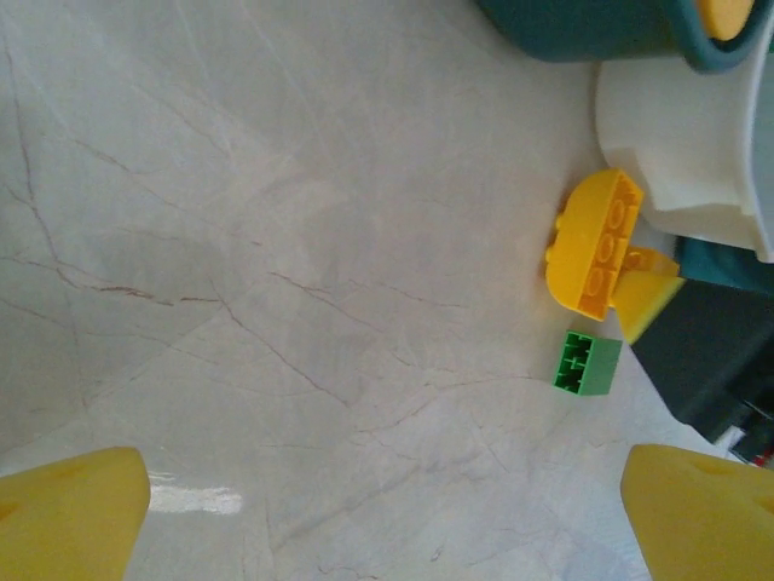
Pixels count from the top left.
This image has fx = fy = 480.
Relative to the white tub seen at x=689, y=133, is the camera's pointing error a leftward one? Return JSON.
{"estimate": "yes"}
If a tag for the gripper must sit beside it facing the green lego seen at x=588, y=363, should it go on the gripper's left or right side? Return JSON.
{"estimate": "right"}
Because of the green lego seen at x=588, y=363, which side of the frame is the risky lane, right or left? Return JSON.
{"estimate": "right"}
